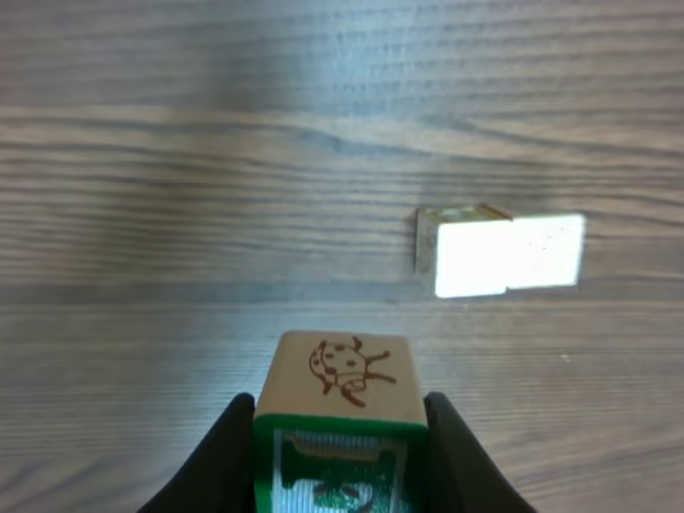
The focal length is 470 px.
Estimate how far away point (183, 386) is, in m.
0.217
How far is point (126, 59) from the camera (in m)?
0.173
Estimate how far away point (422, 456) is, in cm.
7.9
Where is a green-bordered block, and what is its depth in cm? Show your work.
Position in the image: (341, 429)
Endpoints: (254, 422), (425, 422)
Size in the image = 425 − 254 = 171 px
True size ≈ 2.9 cm
Depth = focal length × true size / size in the image = 470 × 2.9 / 171 = 8.0 cm
